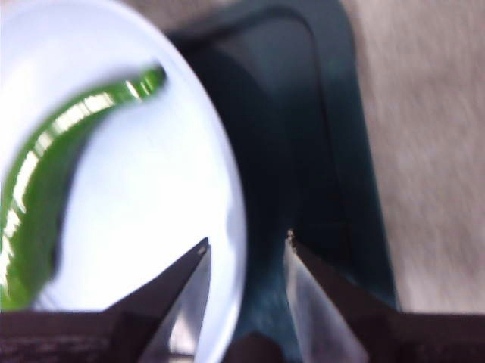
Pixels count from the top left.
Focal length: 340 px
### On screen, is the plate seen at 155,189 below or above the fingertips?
Above

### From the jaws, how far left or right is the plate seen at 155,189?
Left 4.5 cm

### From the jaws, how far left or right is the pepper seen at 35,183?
Left 10.7 cm

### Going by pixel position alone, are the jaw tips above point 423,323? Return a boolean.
True

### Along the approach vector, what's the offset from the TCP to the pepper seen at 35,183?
5.6 cm

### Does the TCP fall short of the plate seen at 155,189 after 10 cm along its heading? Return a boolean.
False

